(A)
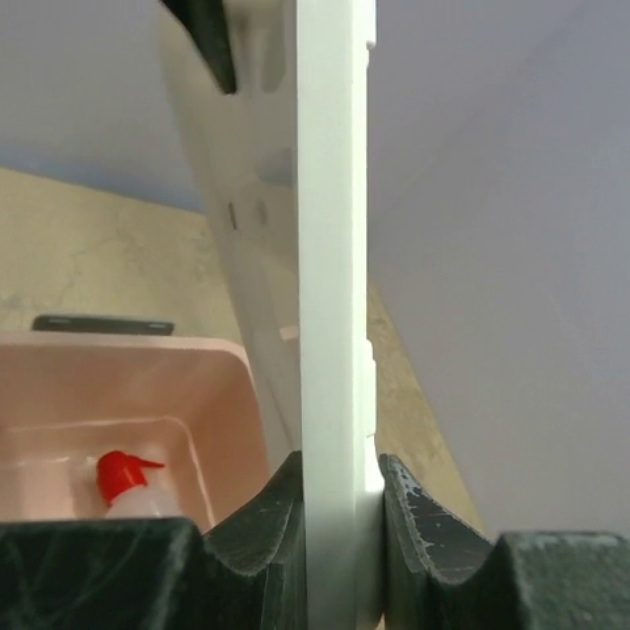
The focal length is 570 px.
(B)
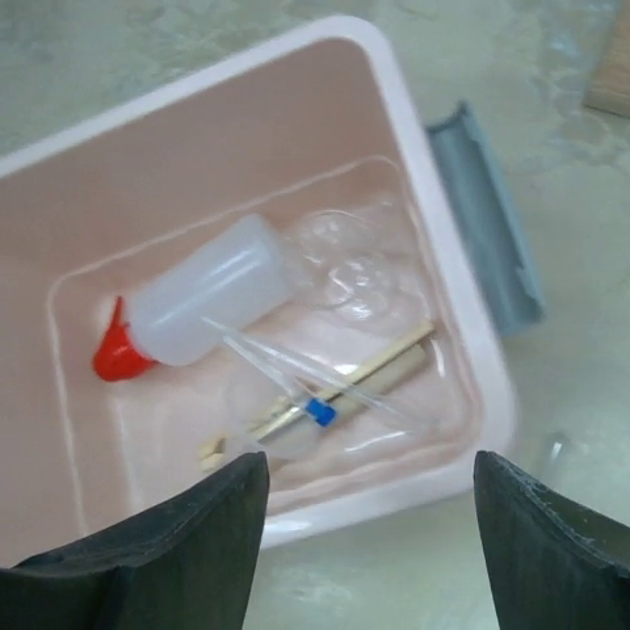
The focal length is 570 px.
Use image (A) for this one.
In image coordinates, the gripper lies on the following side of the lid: right.
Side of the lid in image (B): right.
